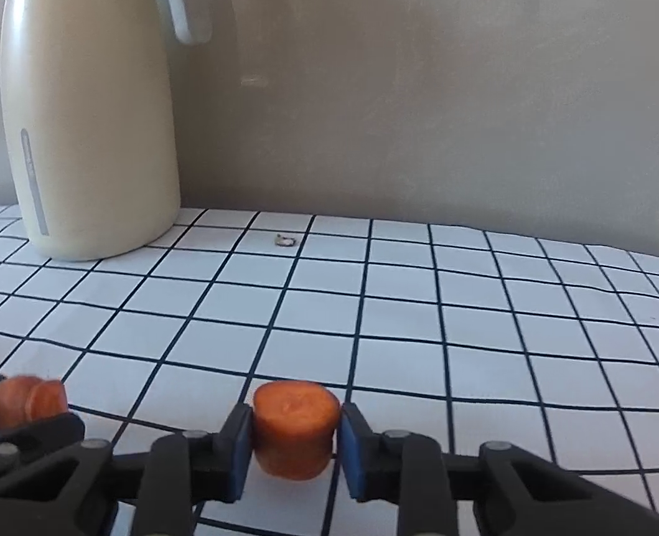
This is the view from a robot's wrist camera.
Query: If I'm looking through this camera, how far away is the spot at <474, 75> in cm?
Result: I'd estimate 33.9 centimeters.
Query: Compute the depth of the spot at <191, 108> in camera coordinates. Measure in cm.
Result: About 37.8 centimeters from the camera.
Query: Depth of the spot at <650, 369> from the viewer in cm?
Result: About 22.4 centimeters.
